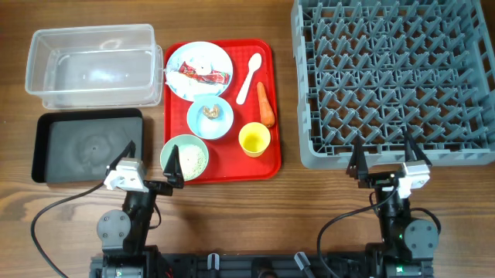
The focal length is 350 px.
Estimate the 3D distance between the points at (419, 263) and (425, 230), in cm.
10.2
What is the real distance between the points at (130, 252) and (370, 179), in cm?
44.2
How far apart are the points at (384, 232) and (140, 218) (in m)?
0.456
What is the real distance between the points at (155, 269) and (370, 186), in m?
0.448
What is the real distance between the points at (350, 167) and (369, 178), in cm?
5.6
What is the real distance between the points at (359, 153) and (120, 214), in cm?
43.9
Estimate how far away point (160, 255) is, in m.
0.721
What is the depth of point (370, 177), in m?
0.640
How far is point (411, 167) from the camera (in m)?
0.685
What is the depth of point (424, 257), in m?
0.561
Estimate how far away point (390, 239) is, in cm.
64.2
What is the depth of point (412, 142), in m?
0.668
